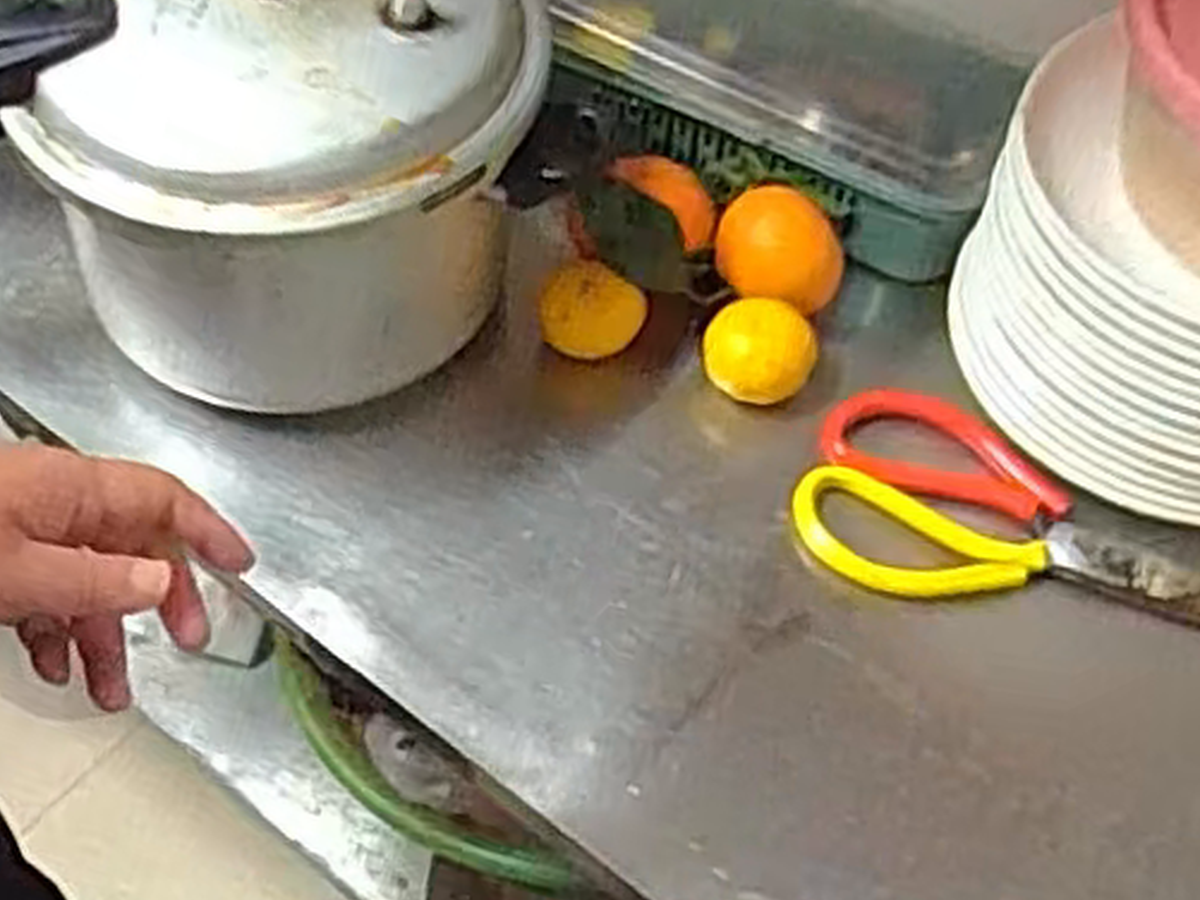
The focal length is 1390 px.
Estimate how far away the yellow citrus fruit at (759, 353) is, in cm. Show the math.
Edges: (700, 353), (818, 353)
Actual span ≈ 6.0 cm
Apparent span = 818 - 700 = 118 px
Depth = focal length * actual span / apparent span = 1390 * 6.0 / 118 = 70.7 cm
